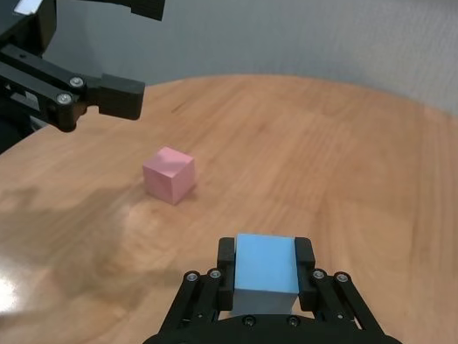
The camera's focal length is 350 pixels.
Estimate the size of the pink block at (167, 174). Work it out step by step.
True span ≈ 4.6 cm
Opposite edges: (143, 165), (193, 185)
Span in the image = √((193 - 143)² + (185 - 165)²) = 54 px
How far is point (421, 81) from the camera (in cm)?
45.4
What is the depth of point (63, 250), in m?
0.240
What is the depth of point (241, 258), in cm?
15.3
